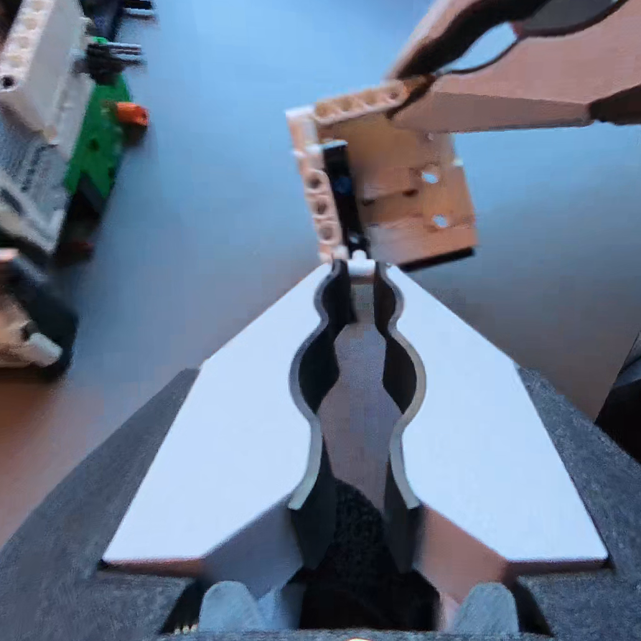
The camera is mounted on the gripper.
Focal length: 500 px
1. More than 0.4 m between the camera and the spot at x=559, y=187? Answer in JSON.
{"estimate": false}
2. What depth would a depth sensor at the camera report for the spot at x=456, y=453 (meters)? Answer in JSON.
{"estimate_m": 0.08}
3. Is the spot at x=597, y=320 more in the foreground than the spot at x=429, y=563? Answer in JSON.
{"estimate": false}
4. From the camera, how far is the spot at x=108, y=340 (meters)? Answer in JSON.
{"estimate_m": 0.19}
5. Give me the depth of the spot at x=83, y=481. I need it in meters. Answer in JSON.
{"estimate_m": 0.08}
6. Please tell me the depth of the spot at x=491, y=498 as seen from the camera. I need it in meters. Answer in JSON.
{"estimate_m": 0.07}
